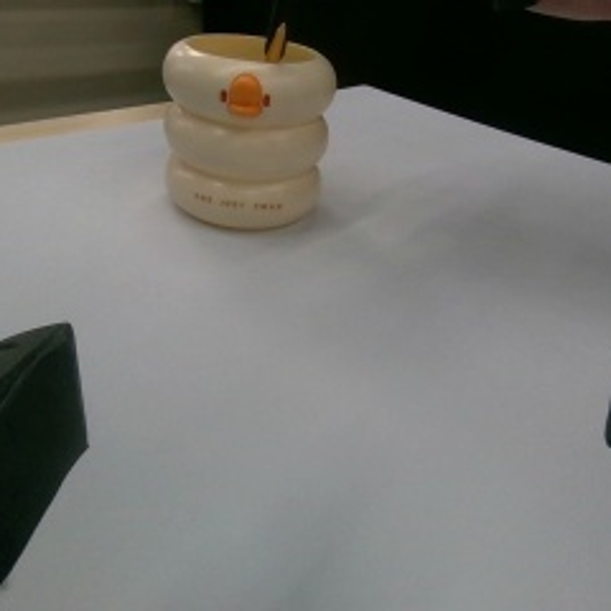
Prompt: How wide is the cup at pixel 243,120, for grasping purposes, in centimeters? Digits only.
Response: 9.6

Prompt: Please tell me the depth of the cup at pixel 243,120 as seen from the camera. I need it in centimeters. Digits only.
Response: 30.1

